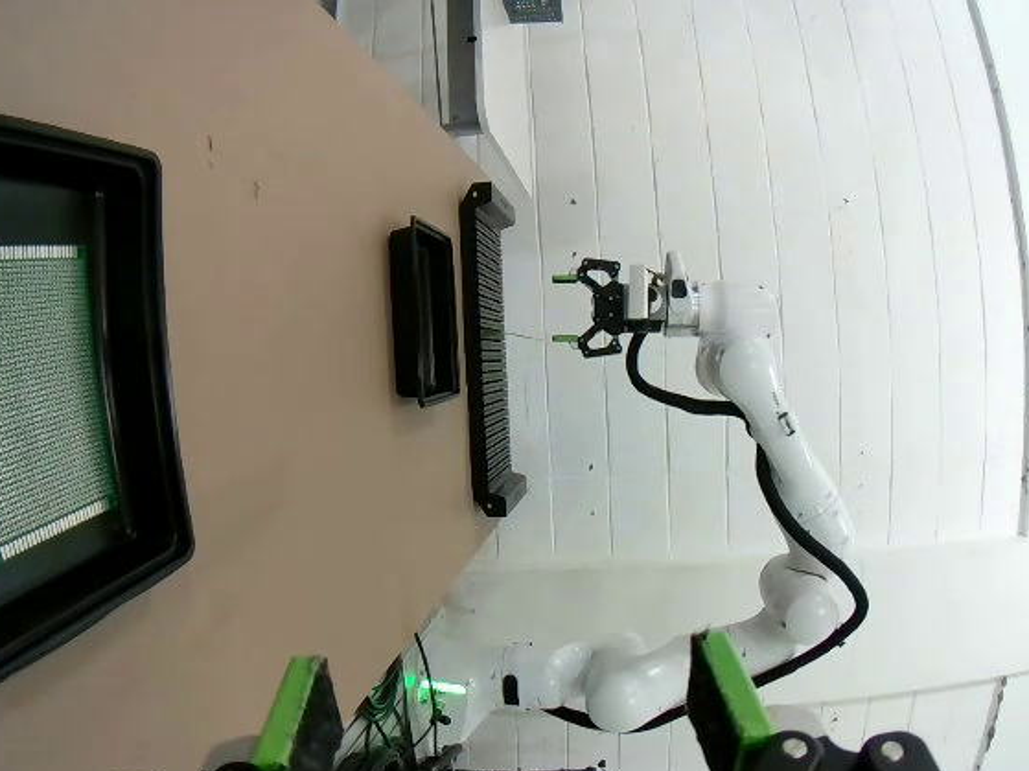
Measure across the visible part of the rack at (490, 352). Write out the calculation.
Real size ≈ 47.3 cm
Edge pixels: (483, 182), (500, 517)
Size in the image = √((500 - 483)² + (517 - 182)²) = 335 px
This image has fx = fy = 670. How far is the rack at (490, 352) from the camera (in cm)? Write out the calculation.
Depth = focal length × real size / size in the image = 670 × 47.3 / 335 = 94.6 cm
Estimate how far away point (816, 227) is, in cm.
189.9
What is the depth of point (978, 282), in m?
1.813
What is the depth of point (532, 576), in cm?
216.4
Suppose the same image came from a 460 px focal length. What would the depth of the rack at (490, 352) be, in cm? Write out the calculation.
Depth = focal length × real size / size in the image = 460 × 47.3 / 335 = 64.9 cm
